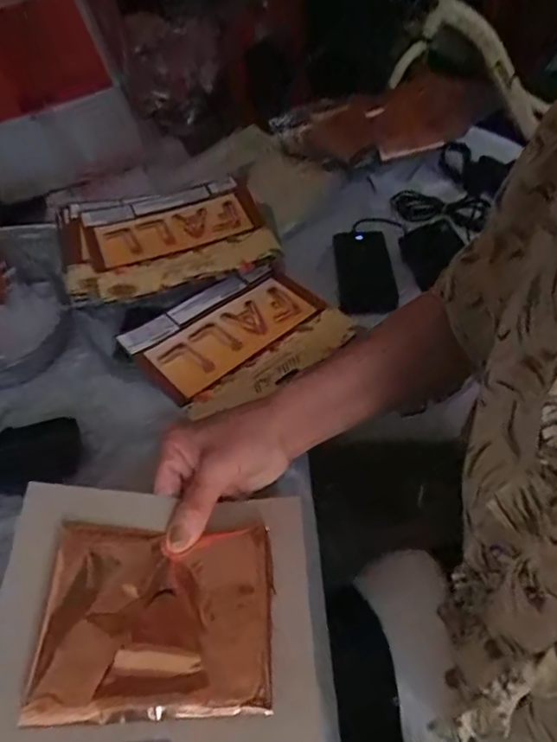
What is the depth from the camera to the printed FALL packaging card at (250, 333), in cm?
54.7
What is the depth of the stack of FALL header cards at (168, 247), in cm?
62.5
